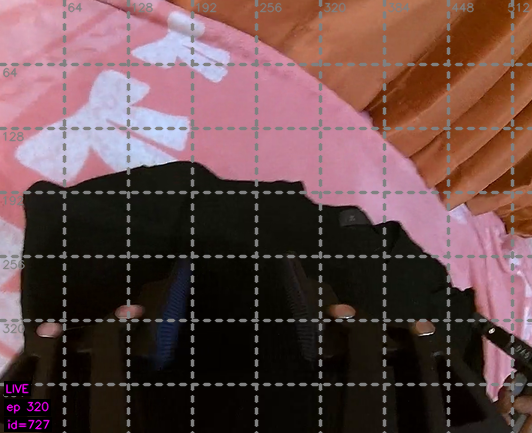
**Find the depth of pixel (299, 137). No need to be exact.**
About 258 mm from the camera.

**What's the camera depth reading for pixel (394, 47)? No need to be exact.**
Estimated at 283 mm.

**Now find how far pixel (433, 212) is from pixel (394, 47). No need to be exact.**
About 260 mm, straight-line.

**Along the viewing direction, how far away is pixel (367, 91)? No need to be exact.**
The depth is 345 mm.

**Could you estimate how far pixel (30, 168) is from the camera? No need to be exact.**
About 104 mm from the camera.

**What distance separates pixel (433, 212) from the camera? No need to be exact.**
Estimated at 397 mm.

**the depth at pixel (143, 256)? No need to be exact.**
The camera is 119 mm from pixel (143, 256).

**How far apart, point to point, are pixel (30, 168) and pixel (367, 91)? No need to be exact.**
Best guess: 391 mm.

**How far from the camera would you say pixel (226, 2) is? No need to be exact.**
Looks like 247 mm.

